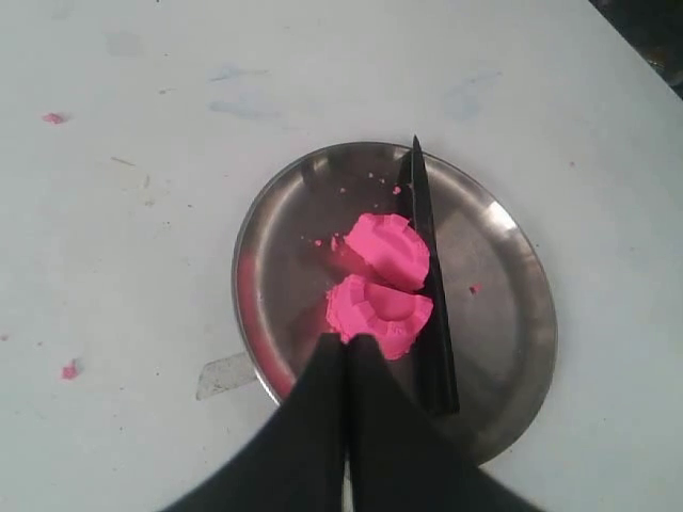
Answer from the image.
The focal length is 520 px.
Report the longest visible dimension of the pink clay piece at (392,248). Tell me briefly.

Looks like 2.5 in.

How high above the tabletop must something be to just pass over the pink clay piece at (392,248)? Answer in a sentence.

Its top is 1.5 in up.

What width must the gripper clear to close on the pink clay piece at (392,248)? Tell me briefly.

Close to 1.6 in.

